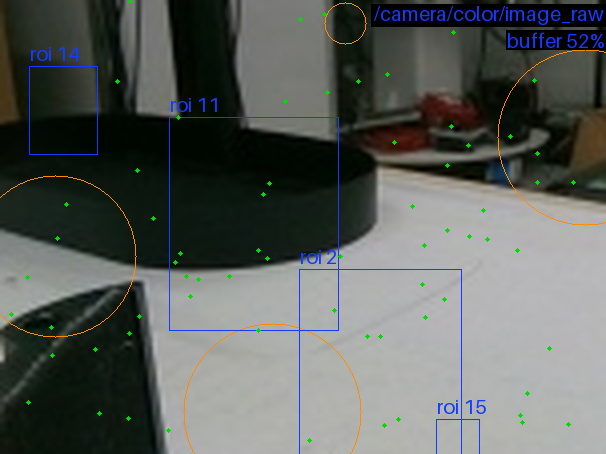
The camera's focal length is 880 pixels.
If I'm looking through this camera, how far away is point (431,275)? 385 mm
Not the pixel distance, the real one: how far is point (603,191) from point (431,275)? 1336 mm
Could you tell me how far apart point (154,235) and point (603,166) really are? 1546 mm
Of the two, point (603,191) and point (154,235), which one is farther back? point (603,191)
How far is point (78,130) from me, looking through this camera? 644 mm
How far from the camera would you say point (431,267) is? 396 mm
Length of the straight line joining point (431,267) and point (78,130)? 335 mm
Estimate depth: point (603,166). 1783 mm
